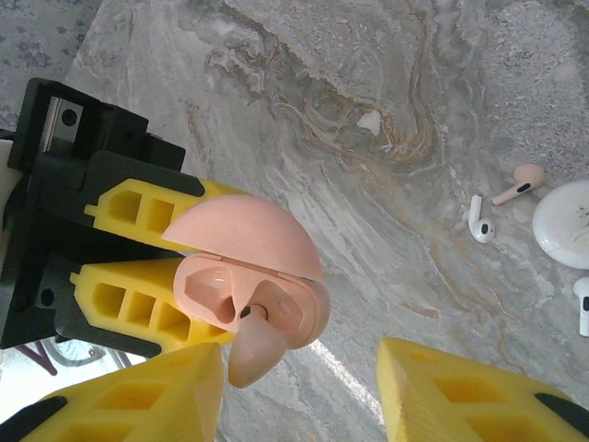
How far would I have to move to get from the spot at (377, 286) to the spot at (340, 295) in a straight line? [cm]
approx. 3 centimetres
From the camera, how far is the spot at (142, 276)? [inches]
approx. 5 inches
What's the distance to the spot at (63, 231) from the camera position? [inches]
approx. 5 inches
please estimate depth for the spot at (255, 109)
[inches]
approx. 14 inches
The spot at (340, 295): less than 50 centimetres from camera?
yes
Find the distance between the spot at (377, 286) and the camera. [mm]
approx. 263 millimetres
